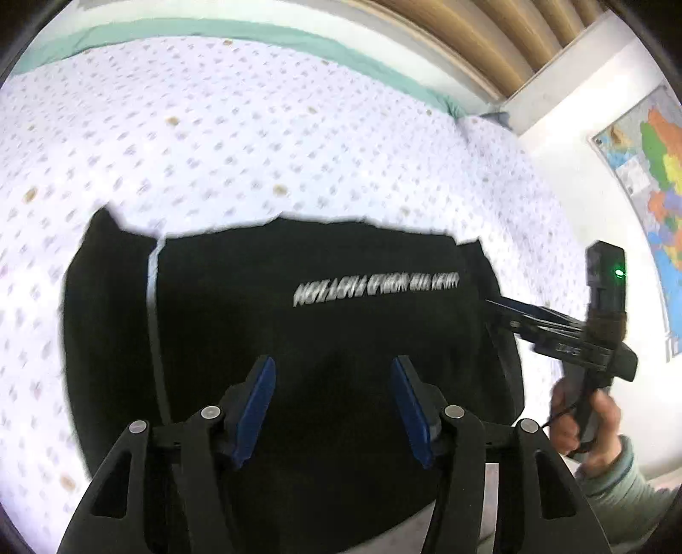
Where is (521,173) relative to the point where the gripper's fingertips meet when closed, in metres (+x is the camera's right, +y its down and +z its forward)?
(0.579, -0.395, 0.482)

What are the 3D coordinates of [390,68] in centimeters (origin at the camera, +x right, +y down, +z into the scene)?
(16.4, -67.1, 58.0)

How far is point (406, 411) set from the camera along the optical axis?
88 mm

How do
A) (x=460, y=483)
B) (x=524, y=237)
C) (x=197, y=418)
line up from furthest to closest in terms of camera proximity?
(x=524, y=237) → (x=197, y=418) → (x=460, y=483)

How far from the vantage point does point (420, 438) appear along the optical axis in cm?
7.2

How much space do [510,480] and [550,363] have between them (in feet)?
2.304

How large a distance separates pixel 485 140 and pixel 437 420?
0.871 meters

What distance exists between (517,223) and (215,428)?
785 millimetres

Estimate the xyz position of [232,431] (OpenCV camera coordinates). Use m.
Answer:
(-0.032, 0.044, 0.068)

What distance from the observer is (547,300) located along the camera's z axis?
0.549 m

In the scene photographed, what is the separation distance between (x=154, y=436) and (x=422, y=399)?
0.093m

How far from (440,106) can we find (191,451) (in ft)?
3.172

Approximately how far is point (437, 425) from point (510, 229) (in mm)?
712

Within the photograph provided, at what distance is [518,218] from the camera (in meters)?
0.591

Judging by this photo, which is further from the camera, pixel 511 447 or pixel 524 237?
pixel 524 237

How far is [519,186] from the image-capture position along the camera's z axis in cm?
60.6

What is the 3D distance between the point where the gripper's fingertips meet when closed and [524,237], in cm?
70.9

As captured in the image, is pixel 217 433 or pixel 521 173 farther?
pixel 521 173

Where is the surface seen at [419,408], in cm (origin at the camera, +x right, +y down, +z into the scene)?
(2.8, 4.0, 7.9)

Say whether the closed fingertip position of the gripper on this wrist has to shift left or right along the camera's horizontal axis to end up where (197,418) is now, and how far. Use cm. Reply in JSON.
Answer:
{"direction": "left", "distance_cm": 4.4}

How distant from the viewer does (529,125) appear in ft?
2.013

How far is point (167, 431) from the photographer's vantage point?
0.214ft

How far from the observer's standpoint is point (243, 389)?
89 mm

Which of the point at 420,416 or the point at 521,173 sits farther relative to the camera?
the point at 521,173

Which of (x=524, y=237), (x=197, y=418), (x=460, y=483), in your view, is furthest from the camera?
(x=524, y=237)

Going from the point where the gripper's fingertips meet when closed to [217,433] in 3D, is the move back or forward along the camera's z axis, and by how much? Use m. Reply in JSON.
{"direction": "back", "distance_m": 0.063}

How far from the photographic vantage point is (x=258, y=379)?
0.316 feet
